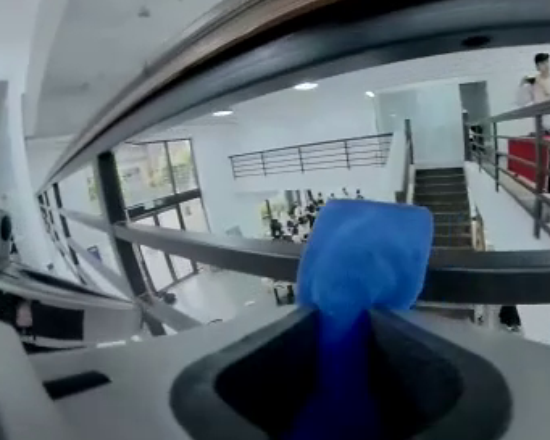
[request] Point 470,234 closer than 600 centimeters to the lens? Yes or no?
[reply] yes
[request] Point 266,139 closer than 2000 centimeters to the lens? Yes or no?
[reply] yes
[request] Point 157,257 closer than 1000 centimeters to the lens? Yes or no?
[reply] yes
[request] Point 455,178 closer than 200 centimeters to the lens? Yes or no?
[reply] no
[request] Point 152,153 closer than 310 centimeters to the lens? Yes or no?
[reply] no
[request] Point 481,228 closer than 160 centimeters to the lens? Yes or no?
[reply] no
